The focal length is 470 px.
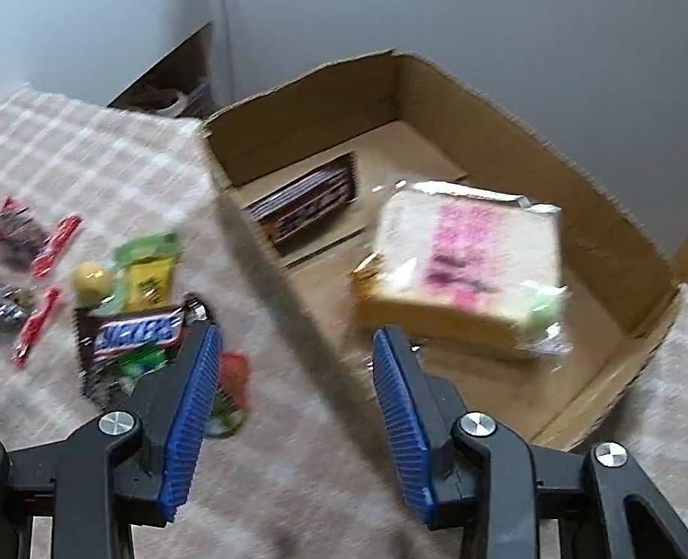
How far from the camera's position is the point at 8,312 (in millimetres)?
233

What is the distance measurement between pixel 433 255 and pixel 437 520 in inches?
6.72

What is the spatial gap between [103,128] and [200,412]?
13.84 inches

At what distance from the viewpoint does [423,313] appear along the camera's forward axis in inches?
8.90

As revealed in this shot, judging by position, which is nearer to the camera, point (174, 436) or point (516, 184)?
point (174, 436)

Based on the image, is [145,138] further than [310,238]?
Yes

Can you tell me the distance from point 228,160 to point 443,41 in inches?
18.67

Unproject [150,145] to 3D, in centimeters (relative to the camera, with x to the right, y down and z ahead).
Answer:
(-15.5, -10.6, 33.8)

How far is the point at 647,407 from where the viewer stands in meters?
0.225

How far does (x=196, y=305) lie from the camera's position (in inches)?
9.81

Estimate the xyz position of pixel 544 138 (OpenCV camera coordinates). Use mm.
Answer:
(325, -213, 669)

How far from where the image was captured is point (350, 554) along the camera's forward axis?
192mm

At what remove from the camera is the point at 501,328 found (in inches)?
8.58

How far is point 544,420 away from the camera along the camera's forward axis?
8.72 inches

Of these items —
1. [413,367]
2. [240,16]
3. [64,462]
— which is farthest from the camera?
[240,16]

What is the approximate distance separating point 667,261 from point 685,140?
540mm

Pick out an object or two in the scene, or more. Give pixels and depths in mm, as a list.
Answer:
- checked cloth [288,533]: 196 mm
- cardboard box [593,214]: 240 mm
- yellow ball-shaped sweet [92,276]: 252 mm

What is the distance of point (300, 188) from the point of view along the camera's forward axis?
260 millimetres
